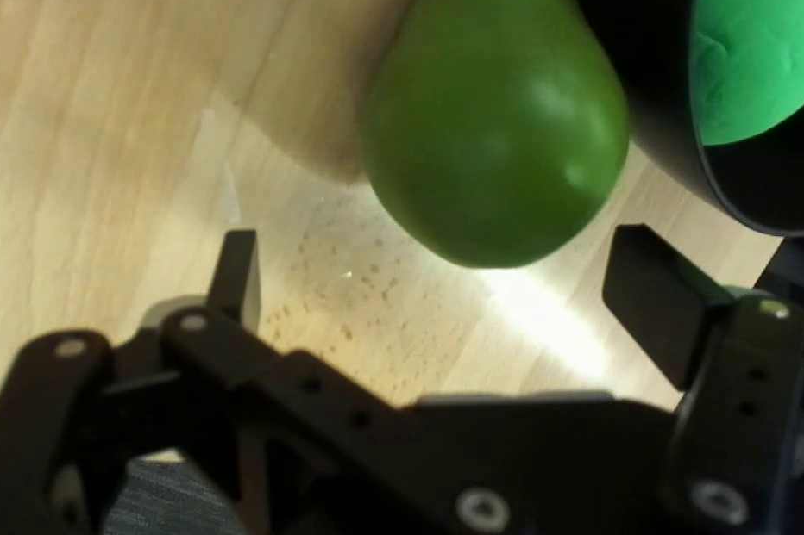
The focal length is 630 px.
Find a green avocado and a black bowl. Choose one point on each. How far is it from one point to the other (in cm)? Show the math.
Green avocado: pixel (498, 135), depth ≈ 14.3 cm
Black bowl: pixel (797, 181), depth ≈ 18.7 cm
Offset across the image ≈ 9.9 cm
Depth offset = 18.7 - 14.3 = 4.4 cm
Distance = √(offset across the image² + depth offset²) = √(9.9² + 4.4²) = 10.8 cm
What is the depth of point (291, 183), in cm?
18.6
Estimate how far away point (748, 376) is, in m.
0.090
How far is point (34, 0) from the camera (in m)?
0.147
